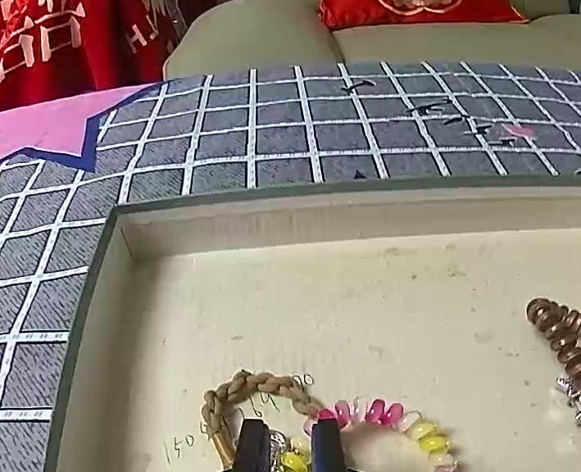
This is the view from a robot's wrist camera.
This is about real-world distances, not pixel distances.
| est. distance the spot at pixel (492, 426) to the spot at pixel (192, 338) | 13 centimetres |
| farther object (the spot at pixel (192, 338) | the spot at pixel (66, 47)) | the spot at pixel (66, 47) |
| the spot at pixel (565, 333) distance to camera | 18 centimetres |
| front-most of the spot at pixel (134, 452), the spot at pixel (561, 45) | the spot at pixel (134, 452) |
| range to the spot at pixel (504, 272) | 23 centimetres |
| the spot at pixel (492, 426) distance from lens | 17 centimetres |
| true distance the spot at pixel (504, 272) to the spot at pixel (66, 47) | 78 centimetres |
